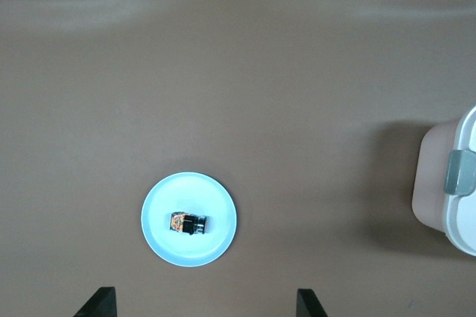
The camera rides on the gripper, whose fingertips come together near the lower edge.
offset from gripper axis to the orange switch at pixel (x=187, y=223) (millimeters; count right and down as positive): [-62, 37]
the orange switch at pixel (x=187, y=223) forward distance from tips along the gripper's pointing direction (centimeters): 41.4
